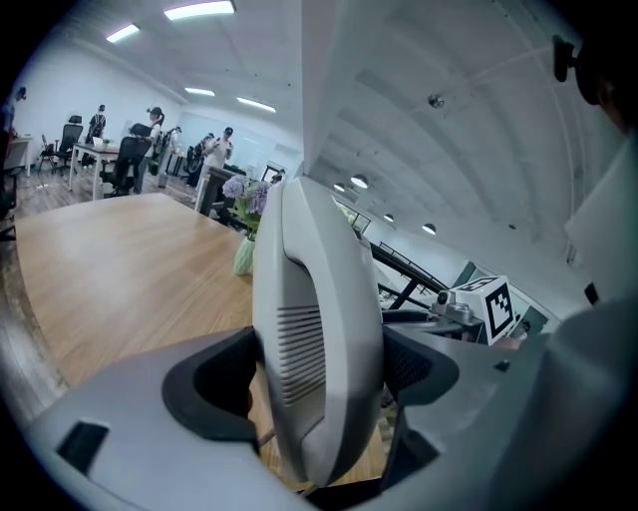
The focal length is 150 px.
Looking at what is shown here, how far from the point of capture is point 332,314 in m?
0.080

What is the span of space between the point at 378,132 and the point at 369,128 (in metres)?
0.237

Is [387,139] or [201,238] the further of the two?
[387,139]

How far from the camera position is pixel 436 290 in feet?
3.608

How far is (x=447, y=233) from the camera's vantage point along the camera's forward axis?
179.06 inches

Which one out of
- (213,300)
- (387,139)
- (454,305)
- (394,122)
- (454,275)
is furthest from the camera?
(454,275)

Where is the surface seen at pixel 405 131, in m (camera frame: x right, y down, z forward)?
(1.920, -2.762, 2.507)

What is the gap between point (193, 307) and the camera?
10.79 inches

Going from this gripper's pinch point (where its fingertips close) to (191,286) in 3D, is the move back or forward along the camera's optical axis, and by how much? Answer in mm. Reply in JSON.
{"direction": "forward", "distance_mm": 207}

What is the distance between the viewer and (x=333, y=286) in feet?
0.268

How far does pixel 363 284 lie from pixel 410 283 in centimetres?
123.2

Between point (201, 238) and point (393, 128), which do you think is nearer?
point (201, 238)

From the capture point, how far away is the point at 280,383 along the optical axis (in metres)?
0.083

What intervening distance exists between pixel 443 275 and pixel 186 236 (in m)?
6.598

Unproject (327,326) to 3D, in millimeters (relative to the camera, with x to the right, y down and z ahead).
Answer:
(5, 40, 80)

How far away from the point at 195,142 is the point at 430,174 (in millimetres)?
7014

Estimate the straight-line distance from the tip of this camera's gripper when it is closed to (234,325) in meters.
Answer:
0.294

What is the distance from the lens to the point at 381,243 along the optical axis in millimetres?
6532

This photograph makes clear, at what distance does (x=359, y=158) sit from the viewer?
161.83 inches

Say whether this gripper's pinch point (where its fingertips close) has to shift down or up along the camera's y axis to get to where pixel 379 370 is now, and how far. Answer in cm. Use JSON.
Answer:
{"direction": "down", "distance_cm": 2.2}

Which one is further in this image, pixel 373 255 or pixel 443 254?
pixel 443 254

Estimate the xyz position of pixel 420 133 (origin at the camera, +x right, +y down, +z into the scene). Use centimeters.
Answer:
(218.5, -263.7, 234.4)

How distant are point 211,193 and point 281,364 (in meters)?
0.975

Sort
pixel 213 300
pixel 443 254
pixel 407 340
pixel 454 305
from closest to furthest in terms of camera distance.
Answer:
1. pixel 407 340
2. pixel 454 305
3. pixel 213 300
4. pixel 443 254

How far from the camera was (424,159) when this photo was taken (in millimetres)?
2947

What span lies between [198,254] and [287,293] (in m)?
0.514

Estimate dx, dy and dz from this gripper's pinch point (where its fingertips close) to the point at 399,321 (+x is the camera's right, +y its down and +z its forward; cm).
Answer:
(10.1, 3.7, 7.1)
